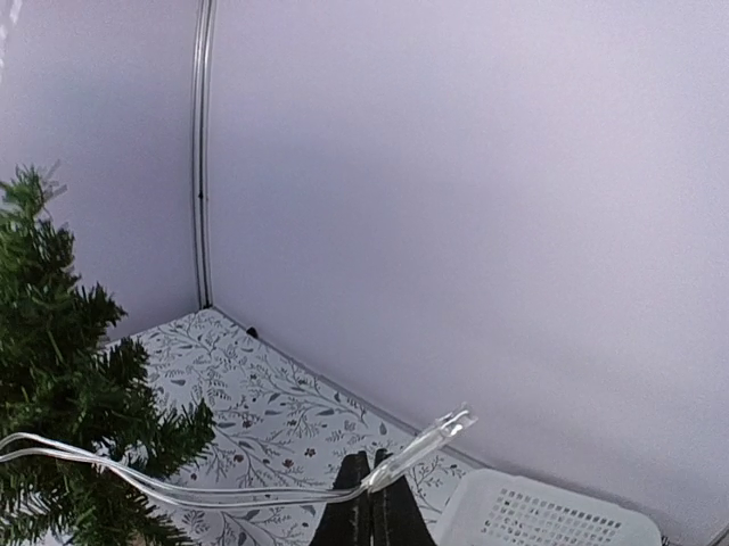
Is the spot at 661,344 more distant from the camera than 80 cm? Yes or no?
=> No
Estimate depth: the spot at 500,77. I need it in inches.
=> It's about 16.0 in away.
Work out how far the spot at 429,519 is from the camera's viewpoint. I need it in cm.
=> The spot at 429,519 sits about 44.0 cm away.
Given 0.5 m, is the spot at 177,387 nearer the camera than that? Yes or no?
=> No
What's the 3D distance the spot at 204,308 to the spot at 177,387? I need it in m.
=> ~0.359 m
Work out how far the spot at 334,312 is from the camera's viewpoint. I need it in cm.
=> Roughly 67.7 cm.
